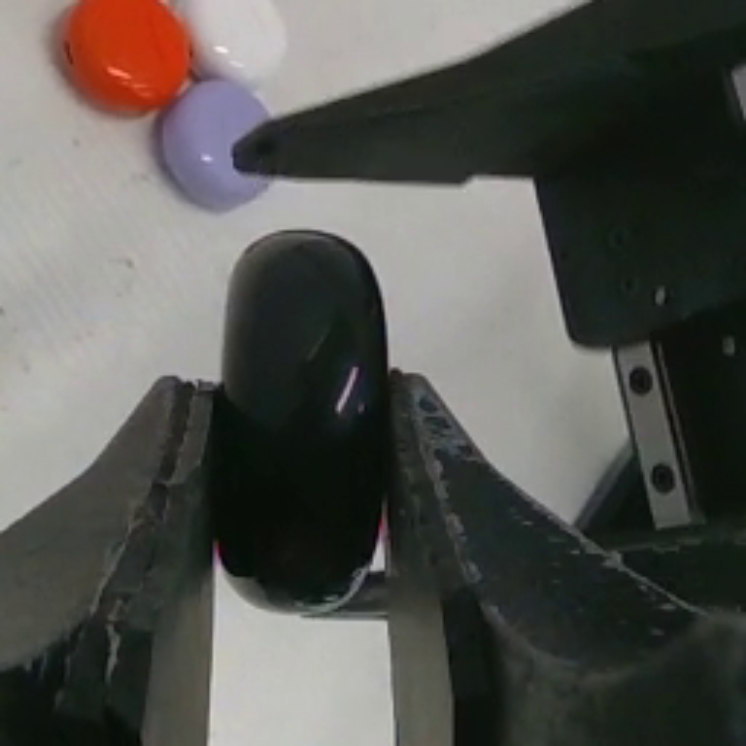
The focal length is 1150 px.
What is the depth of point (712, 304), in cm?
21.4
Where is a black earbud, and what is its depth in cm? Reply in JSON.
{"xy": [304, 368], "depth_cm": 13.1}
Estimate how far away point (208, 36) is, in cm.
44.1
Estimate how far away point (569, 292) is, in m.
0.24
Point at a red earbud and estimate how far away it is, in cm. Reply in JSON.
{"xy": [126, 45], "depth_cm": 41.5}
